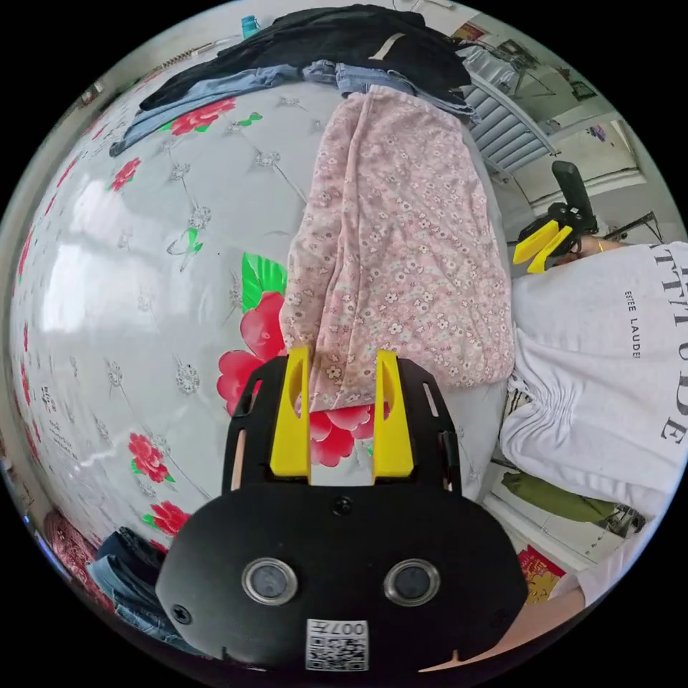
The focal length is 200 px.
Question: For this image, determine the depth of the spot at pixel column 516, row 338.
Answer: 230 millimeters

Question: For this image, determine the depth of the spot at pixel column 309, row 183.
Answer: 179 millimeters

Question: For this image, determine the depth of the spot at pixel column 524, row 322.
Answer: 224 millimeters

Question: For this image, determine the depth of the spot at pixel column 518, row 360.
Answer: 224 millimeters

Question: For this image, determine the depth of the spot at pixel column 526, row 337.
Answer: 219 millimeters

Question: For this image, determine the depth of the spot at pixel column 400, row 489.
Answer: 50 millimeters

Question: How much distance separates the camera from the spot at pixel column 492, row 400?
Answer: 229 millimeters

